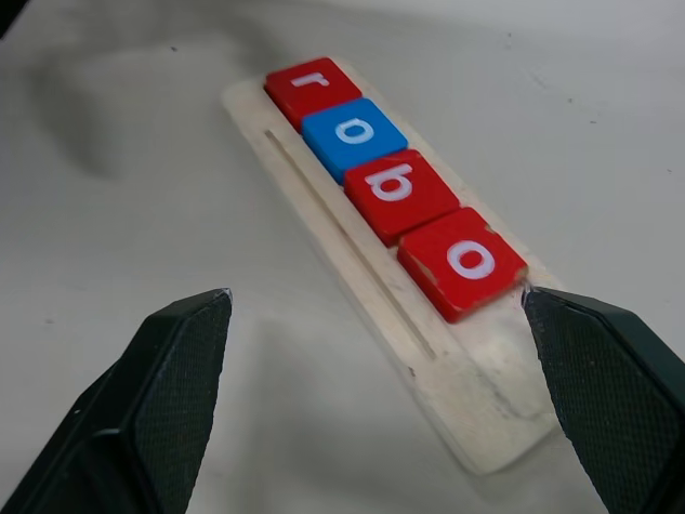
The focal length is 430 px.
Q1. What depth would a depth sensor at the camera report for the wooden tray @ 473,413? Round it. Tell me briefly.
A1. Looks like 12 centimeters.

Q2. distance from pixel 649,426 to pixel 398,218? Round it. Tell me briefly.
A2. Best guess: 9 centimeters.

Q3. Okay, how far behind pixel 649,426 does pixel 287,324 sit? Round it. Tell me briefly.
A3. 7 centimeters.

